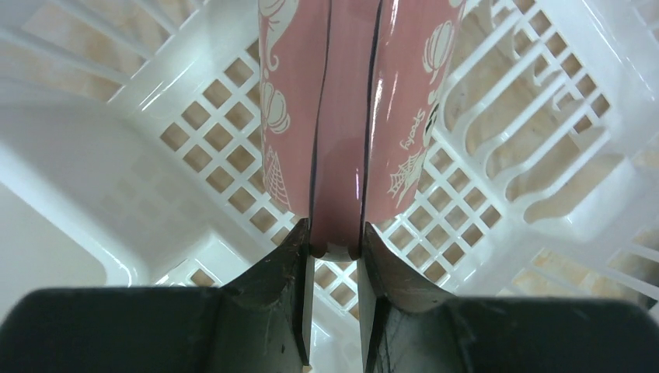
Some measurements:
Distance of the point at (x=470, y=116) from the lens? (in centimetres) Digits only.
24.2

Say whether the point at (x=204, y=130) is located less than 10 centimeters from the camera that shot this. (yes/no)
No.

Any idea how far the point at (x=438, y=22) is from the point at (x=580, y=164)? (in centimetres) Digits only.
19.3

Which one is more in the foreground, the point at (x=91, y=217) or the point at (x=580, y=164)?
point at (x=91, y=217)

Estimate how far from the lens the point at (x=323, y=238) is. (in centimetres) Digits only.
11.9

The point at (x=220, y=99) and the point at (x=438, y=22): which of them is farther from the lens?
point at (x=220, y=99)

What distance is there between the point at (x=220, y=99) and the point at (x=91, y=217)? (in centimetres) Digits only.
11.2

